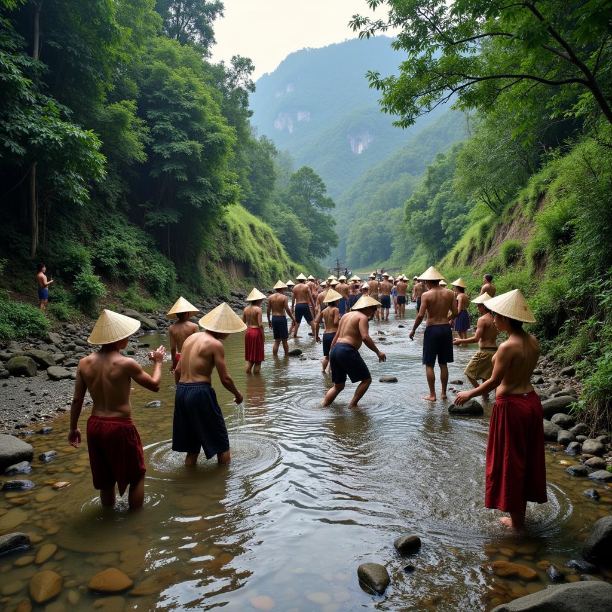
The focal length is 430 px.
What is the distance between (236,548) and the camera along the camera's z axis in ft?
11.7

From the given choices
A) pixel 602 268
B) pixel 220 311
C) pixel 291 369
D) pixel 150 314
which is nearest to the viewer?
pixel 220 311

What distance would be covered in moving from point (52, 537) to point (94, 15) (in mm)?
17779

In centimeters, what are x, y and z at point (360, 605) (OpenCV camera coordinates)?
(37, 204, 293)

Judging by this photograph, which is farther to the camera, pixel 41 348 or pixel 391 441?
pixel 41 348

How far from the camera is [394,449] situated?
18.3ft

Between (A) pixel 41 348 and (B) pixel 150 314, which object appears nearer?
(A) pixel 41 348

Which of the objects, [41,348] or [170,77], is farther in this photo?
[170,77]

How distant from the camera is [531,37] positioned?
5859 millimetres

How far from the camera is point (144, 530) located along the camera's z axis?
12.5 feet

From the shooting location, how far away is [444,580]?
10.3 ft

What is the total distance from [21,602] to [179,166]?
22.7m

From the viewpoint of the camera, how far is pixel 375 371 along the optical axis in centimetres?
1050

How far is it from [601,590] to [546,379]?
20.5 ft

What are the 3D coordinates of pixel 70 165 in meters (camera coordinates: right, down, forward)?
(-7.34, -4.38, 13.33)

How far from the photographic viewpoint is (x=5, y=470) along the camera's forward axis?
16.4ft

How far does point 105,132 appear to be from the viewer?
1878 cm

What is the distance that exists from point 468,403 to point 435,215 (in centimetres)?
3997

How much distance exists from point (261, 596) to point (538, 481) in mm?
2411

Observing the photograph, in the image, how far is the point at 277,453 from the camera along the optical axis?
18.3ft

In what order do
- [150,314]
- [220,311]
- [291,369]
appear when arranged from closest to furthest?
[220,311] → [291,369] → [150,314]

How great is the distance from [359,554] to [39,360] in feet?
30.0

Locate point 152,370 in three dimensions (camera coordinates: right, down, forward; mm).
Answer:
(-3747, 1564, 10430)
